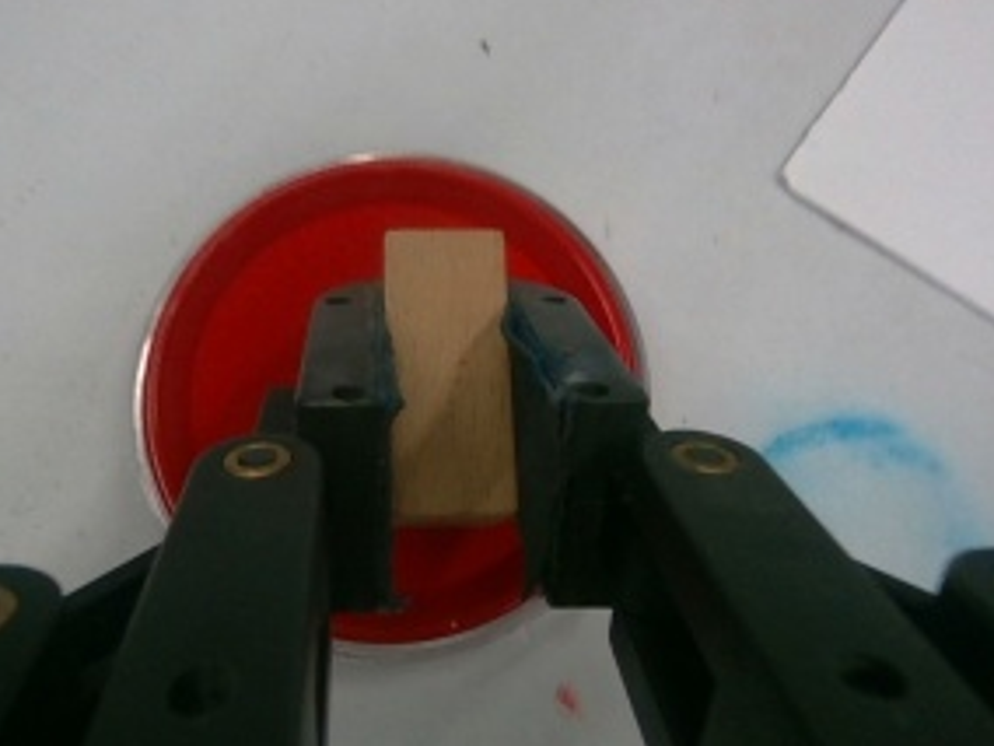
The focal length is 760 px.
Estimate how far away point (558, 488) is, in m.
0.084
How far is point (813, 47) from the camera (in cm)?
13.9
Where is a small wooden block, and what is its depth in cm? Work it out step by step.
Position in the image: (446, 334)
Endpoints: (442, 230), (456, 524)
Size in the image = sqrt((456 - 442)^2 + (524 - 230)^2) = 294 px
Real size ≈ 3.9 cm
Distance = focal length * real size / size in the image = 760 * 3.9 / 294 = 10.1 cm
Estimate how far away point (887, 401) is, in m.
0.127
